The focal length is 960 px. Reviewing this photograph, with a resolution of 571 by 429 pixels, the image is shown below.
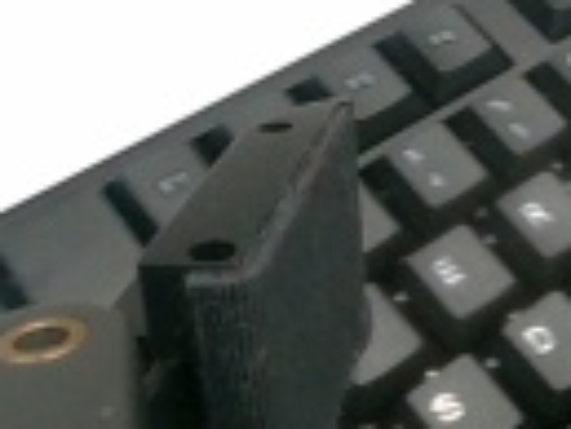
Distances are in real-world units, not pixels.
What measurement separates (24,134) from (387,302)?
0.280ft

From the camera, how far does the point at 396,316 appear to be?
0.499 ft

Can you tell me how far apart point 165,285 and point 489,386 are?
0.076 meters

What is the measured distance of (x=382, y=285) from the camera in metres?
0.160

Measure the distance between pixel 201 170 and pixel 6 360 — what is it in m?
0.092

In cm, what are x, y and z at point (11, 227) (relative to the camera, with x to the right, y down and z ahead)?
(-4.2, 0.2, 17.0)

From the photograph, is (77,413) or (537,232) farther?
(537,232)

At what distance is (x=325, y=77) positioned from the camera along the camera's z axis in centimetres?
17.8

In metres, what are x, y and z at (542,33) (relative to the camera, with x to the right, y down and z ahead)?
(0.050, -0.036, 0.186)

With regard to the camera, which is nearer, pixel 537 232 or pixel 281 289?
pixel 281 289

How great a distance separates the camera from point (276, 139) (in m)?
0.104

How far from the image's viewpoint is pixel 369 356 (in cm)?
15.0

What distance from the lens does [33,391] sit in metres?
0.076

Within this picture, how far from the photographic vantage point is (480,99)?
173 mm

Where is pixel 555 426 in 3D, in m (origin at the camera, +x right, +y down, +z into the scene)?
(0.042, 0.033, 0.145)

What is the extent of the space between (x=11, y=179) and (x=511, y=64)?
0.096 m

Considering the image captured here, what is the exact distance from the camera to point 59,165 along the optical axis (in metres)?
0.198

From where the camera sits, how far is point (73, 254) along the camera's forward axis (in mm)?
167

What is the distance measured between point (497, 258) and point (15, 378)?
0.100 meters

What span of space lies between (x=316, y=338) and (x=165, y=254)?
0.019 metres
